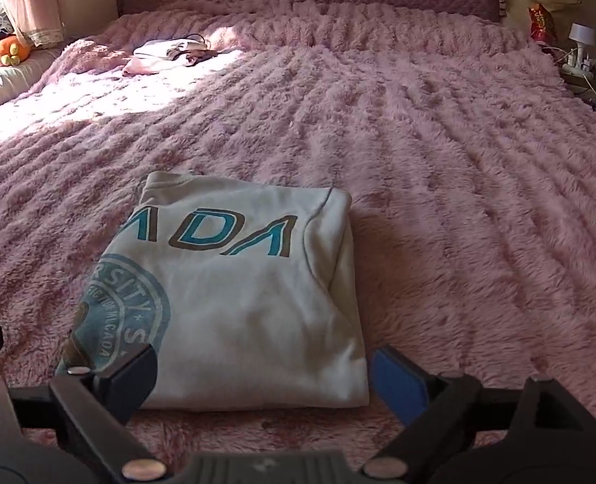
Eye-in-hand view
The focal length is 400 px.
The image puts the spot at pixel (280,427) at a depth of 263 mm.
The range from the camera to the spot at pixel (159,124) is 772 mm.
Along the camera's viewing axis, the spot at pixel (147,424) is 265 mm out.
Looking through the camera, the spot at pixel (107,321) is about 308 mm away.
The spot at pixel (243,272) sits 347 mm from the camera.
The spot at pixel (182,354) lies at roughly 283 mm from the camera.
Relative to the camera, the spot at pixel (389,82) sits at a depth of 1014 mm.
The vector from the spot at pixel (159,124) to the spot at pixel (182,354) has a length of 614 mm.
